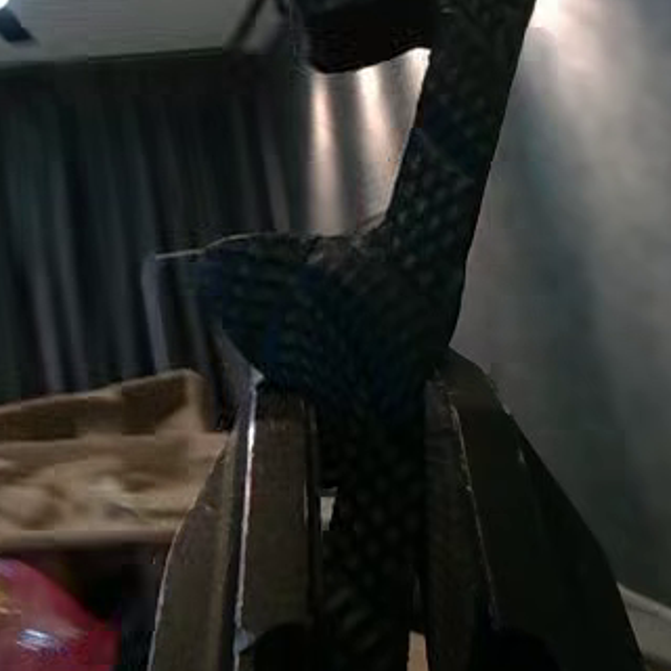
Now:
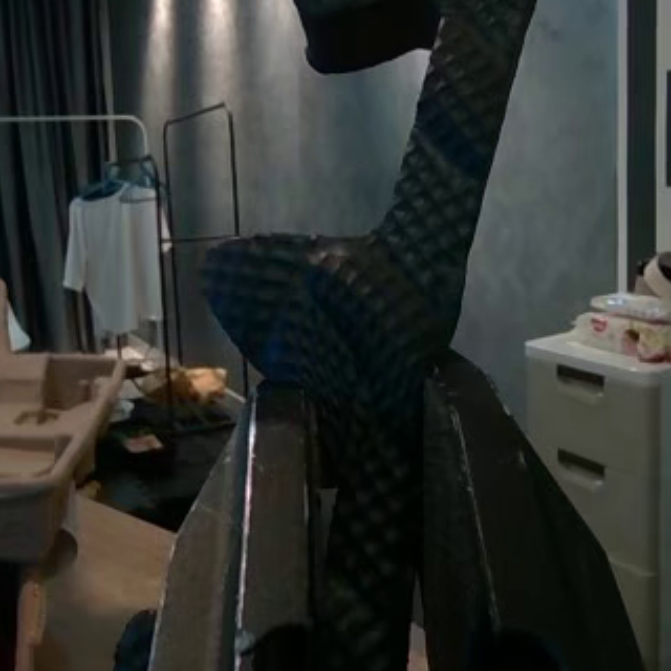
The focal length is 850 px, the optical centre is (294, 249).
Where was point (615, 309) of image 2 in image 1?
out of view
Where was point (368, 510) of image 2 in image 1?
on the gripper
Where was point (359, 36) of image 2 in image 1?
on the gripper
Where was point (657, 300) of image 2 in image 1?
out of view
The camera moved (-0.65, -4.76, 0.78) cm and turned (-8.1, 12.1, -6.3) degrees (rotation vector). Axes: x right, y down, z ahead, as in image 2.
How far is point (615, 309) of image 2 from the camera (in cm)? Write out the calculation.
Match in image 1: out of view, so can't triangulate
Depth ≈ 135.2 cm
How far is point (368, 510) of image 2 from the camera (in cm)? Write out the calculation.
Match in image 1: it moves with the camera, so can't triangulate
Depth ≈ 8.9 cm
